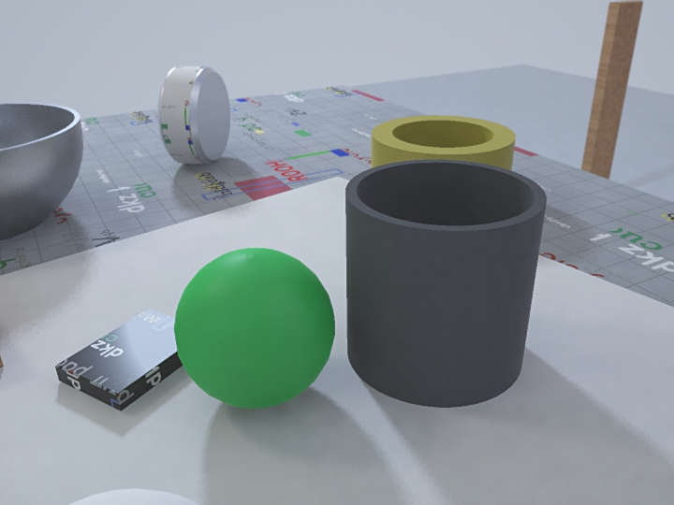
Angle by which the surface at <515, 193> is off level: 90°
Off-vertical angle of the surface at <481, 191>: 0°
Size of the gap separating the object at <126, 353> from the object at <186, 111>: 23.4 centimeters
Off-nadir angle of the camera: 63°
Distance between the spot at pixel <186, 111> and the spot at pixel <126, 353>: 27.8 centimeters
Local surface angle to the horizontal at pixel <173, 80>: 33°
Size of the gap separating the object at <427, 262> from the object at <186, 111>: 26.5 centimeters
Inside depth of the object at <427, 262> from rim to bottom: 7.4 centimeters
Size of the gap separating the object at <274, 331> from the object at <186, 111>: 26.6 centimeters
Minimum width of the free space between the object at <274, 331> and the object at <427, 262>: 1.0 centimeters
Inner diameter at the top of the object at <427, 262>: 7.5 centimeters
